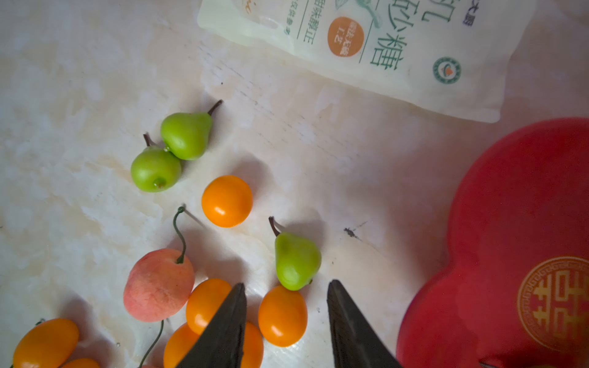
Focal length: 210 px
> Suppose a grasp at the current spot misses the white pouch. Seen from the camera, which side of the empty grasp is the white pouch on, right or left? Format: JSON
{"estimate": "right"}
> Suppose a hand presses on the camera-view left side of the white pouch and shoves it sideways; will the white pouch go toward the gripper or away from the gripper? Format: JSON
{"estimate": "away from the gripper"}
